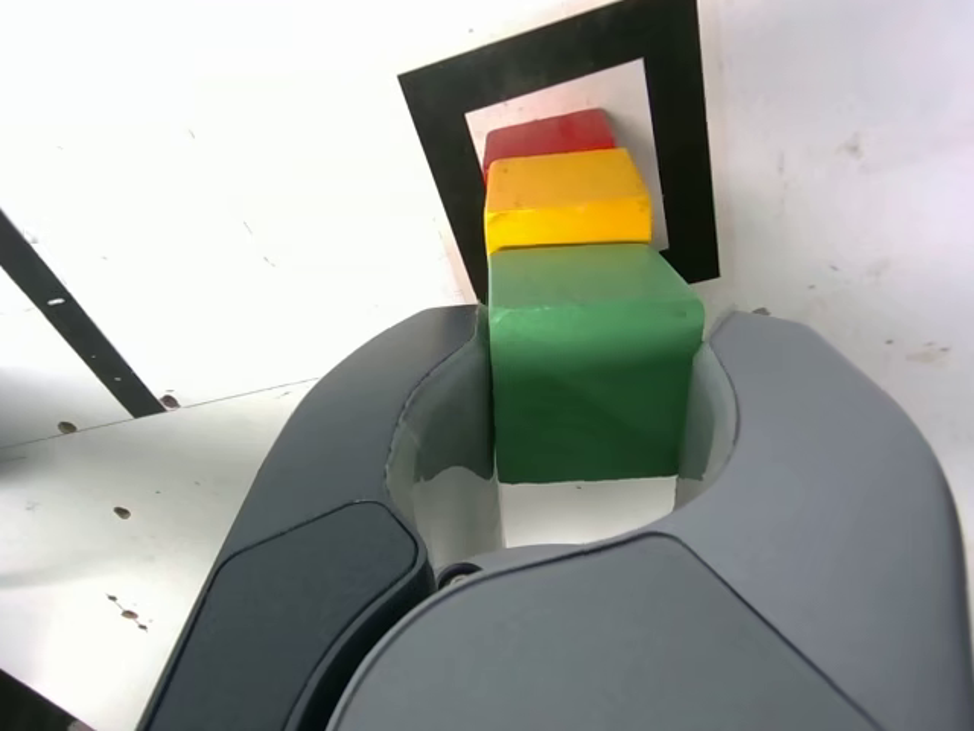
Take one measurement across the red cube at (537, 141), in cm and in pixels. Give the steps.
Physical size ~ 4.3 cm
Endpoints: (484, 153), (611, 126)
Apparent size = sqrt((611 - 484)**2 + (153 - 126)**2) = 130 px
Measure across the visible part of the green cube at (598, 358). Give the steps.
Physical size ~ 5.0 cm
Endpoints: (593, 245), (604, 478)
Apparent size = sqrt((604 - 593)**2 + (478 - 245)**2) = 233 px
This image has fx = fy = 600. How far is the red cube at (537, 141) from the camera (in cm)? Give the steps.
Depth = focal length * physical size / apparent size = 600 * 4.3 / 130 = 19.8 cm
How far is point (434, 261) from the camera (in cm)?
24.0
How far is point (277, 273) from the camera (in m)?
0.246
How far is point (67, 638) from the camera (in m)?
0.442
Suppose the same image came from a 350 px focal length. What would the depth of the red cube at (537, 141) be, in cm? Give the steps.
Depth = focal length * physical size / apparent size = 350 * 4.3 / 130 = 11.6 cm
